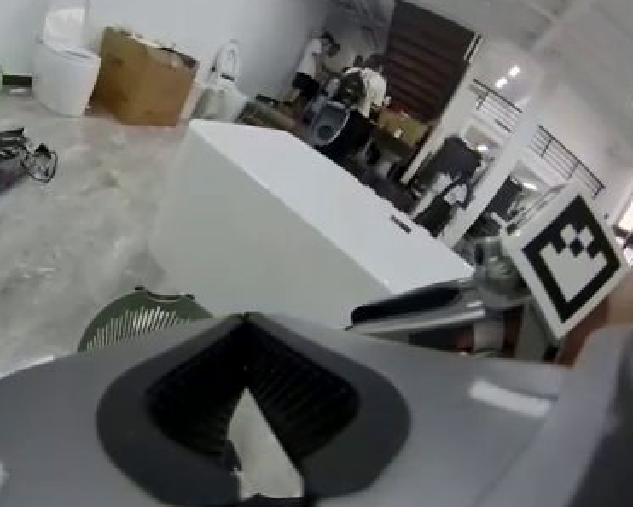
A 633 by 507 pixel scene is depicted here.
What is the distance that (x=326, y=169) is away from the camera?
106.3 centimetres

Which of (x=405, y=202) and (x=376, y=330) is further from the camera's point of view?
(x=405, y=202)

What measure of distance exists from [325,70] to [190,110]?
3.182 m

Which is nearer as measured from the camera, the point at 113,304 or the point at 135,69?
the point at 113,304

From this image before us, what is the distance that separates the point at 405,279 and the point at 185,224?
65.5 cm

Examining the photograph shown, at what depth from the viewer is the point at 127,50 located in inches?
44.82

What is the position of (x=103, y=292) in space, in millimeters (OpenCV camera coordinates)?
(-668, 166, 659)

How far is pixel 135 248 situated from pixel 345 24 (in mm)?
5705

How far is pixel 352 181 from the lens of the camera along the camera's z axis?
1.145 m

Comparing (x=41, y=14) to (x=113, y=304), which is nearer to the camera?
(x=113, y=304)

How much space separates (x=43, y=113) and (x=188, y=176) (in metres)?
1.492

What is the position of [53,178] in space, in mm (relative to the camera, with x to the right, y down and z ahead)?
(-1163, -285, 729)

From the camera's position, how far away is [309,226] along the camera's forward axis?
58.4cm

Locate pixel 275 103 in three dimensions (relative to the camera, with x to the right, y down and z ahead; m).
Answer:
(-0.628, -2.710, 4.127)

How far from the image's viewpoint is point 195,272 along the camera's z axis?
79.7cm

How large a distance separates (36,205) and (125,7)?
2.004 m

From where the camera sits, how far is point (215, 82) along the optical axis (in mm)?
2454

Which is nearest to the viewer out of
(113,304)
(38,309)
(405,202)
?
(113,304)

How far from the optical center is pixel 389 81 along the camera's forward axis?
162.63 inches

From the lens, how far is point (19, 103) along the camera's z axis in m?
0.754

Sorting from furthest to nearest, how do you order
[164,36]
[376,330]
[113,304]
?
[164,36]
[113,304]
[376,330]

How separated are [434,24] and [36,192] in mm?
4668

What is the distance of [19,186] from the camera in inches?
22.74
